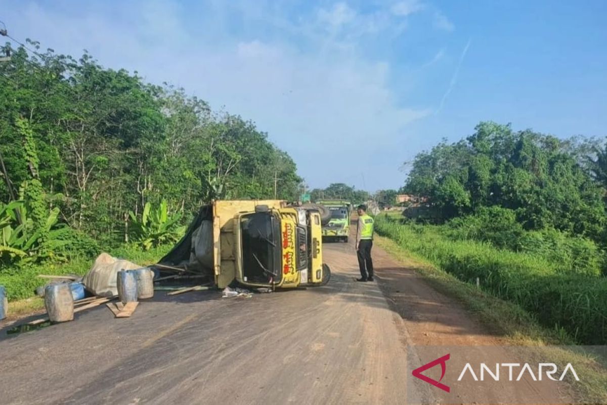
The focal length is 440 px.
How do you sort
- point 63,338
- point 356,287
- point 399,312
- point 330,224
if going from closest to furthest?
point 63,338
point 399,312
point 356,287
point 330,224

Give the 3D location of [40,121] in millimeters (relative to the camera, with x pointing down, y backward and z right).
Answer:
(-2721, -14711, -8825)

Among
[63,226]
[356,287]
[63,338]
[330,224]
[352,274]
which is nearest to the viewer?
[63,338]

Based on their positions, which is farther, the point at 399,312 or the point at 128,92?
the point at 128,92

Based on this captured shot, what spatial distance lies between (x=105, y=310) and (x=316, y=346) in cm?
451

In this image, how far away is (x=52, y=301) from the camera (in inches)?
281

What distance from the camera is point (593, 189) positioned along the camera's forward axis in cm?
3394

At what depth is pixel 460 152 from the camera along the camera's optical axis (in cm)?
4850

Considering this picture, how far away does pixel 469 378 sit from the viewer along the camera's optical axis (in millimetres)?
4551

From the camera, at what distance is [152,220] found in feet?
52.7

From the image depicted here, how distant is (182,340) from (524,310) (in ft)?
20.7

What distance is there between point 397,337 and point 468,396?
1.86 m

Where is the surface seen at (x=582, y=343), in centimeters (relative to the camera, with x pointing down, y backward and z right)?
(218, -680, 433)

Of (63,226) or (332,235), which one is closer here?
(63,226)

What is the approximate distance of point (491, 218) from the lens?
3206cm

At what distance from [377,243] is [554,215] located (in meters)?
13.7

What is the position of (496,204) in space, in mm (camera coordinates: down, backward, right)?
(144, -35781, 15732)

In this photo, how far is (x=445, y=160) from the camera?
1938 inches

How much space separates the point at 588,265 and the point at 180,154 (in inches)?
747

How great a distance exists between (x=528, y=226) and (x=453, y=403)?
98.2ft

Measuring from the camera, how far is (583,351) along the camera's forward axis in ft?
18.0

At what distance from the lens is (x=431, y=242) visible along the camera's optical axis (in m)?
21.5

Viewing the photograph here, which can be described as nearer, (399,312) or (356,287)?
(399,312)
